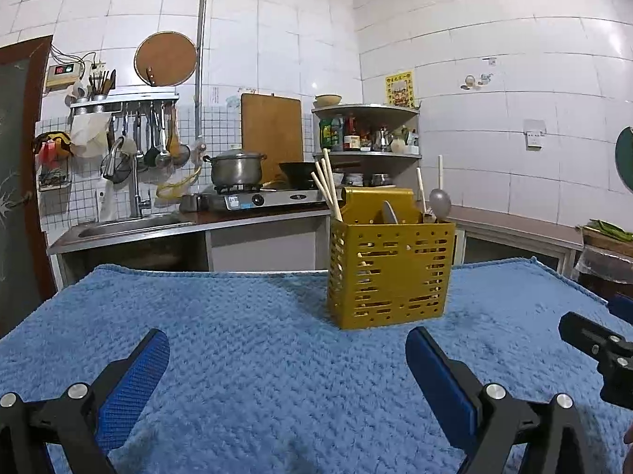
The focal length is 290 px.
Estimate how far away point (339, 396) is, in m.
0.226
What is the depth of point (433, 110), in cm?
158.5
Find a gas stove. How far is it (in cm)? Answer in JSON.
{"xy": [268, 198], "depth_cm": 124.1}
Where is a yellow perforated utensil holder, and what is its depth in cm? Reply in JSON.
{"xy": [388, 272], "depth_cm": 32.0}
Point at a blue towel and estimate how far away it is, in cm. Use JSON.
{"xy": [286, 434], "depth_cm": 18.7}
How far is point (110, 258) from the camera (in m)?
0.937
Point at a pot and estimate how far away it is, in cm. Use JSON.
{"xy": [232, 168], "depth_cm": 125.4}
